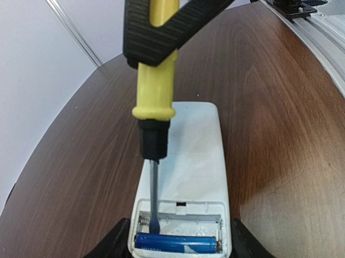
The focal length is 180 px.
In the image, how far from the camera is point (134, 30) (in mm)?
64

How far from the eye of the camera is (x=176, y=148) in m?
0.123

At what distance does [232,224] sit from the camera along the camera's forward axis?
0.278ft

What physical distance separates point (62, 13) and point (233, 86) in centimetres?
84.1

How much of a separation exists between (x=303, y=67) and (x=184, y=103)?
145 millimetres

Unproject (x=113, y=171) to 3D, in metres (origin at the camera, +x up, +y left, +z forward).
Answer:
(-0.043, 0.072, 0.194)

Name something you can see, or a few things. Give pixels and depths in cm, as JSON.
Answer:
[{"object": "screwdriver", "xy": [155, 81], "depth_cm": 7.3}, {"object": "white remote control", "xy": [188, 156], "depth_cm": 11.7}]

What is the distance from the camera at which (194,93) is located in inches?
8.66

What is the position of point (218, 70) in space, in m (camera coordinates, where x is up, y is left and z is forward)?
(0.087, -0.057, 0.231)

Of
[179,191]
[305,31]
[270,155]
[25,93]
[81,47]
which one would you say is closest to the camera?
[179,191]

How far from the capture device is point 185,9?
0.063 metres

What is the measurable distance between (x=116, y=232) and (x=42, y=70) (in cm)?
71.6

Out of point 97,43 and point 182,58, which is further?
point 97,43

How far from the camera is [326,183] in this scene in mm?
88

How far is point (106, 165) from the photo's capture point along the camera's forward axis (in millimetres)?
208

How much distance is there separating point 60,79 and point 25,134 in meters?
0.259

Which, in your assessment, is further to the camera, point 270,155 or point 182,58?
point 182,58

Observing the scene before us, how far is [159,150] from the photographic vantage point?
0.263 ft
